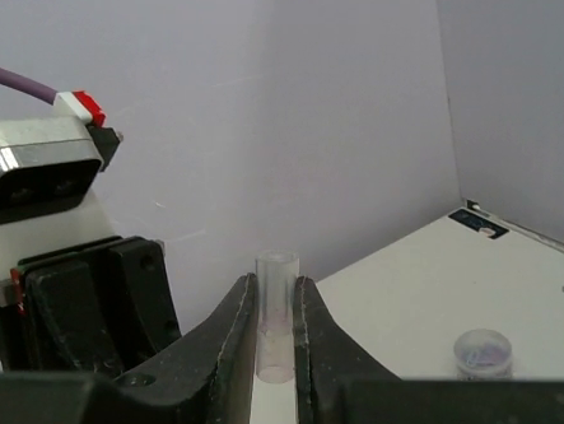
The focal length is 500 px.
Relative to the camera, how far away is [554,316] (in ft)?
1.923

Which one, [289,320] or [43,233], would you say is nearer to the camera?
[289,320]

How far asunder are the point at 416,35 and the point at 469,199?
30.3 cm

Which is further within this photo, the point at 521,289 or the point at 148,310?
the point at 521,289

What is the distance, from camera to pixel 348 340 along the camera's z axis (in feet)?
0.315

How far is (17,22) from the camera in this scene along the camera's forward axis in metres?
0.561

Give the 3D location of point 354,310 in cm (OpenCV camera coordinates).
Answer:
(10.3, 14.0, 70.1)

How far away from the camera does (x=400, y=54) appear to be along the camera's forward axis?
76.1 cm

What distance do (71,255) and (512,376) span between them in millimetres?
487

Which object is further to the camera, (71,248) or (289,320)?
(71,248)

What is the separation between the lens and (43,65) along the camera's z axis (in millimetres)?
584

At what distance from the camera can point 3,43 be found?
0.562 metres

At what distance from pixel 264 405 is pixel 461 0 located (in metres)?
0.617

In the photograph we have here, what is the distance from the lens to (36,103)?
595 millimetres

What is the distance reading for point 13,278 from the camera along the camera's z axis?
8.14 inches

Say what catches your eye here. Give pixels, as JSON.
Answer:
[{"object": "clear tubular cap", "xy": [275, 311]}]

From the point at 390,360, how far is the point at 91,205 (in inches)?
18.30

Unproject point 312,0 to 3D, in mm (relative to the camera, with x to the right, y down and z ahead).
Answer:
(42, -284, 683)
